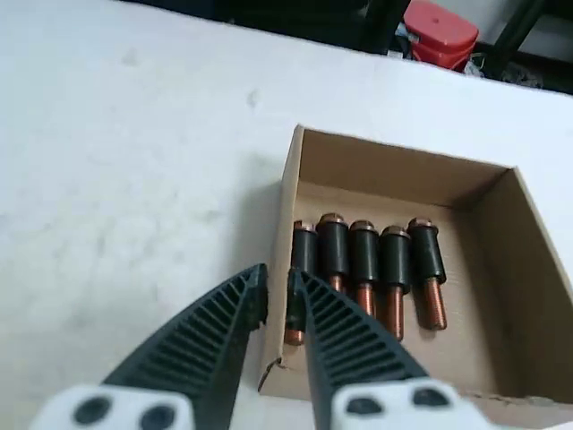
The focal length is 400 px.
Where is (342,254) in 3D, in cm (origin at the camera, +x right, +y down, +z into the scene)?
(2.8, 2.3, 23.7)

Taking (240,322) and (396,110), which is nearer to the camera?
(240,322)

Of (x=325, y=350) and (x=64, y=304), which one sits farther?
(x=64, y=304)

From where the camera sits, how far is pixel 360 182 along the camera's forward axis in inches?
11.12

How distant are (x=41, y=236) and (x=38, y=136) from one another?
8.4 centimetres

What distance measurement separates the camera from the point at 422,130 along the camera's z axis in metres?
0.35

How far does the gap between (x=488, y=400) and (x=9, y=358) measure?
0.21 m

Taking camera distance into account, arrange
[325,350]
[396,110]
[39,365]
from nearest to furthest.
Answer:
[325,350] < [39,365] < [396,110]

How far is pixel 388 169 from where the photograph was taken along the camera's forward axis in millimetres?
272

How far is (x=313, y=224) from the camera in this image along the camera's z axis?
0.26m

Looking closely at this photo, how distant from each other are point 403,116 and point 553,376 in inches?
9.02

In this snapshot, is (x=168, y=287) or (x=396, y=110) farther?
(x=396, y=110)

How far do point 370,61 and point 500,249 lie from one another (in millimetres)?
236

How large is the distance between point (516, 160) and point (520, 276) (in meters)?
0.14

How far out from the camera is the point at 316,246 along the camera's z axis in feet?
0.80

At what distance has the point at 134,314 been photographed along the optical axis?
0.684 feet

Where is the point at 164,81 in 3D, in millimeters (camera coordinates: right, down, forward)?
(-106, -108, 329)

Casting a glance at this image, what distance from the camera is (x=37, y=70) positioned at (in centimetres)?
31.4

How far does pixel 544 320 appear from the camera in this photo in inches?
8.51

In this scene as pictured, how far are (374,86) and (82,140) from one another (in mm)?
252

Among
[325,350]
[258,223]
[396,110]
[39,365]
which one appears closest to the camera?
[325,350]

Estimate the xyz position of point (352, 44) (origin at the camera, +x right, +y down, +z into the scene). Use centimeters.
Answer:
(11.5, -34.1, 80.9)

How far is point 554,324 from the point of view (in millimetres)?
210
